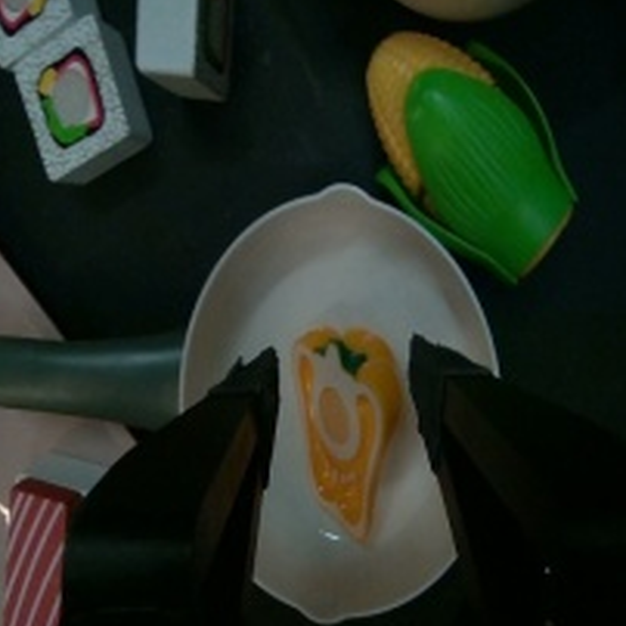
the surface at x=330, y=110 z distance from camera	208 millimetres
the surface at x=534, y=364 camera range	205 millimetres
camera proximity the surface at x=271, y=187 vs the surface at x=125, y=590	the surface at x=125, y=590
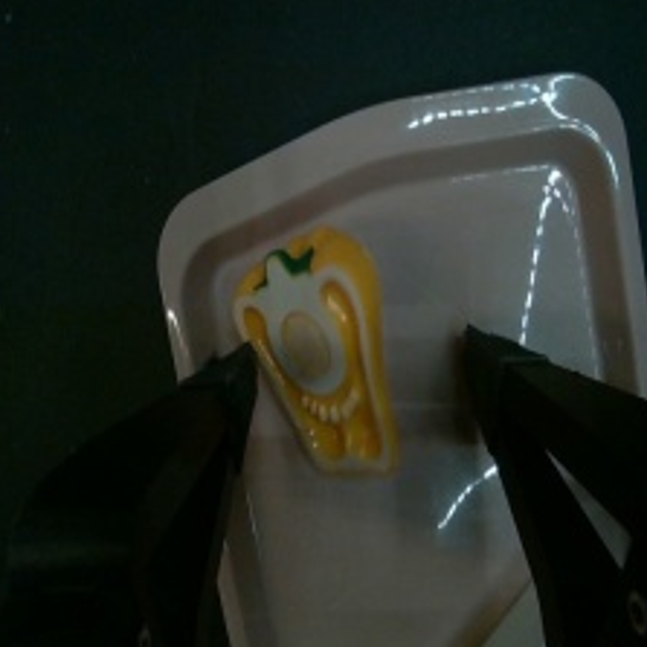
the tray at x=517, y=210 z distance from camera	147 millimetres
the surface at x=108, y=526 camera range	73 millimetres
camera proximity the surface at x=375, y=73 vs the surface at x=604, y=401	the surface at x=604, y=401
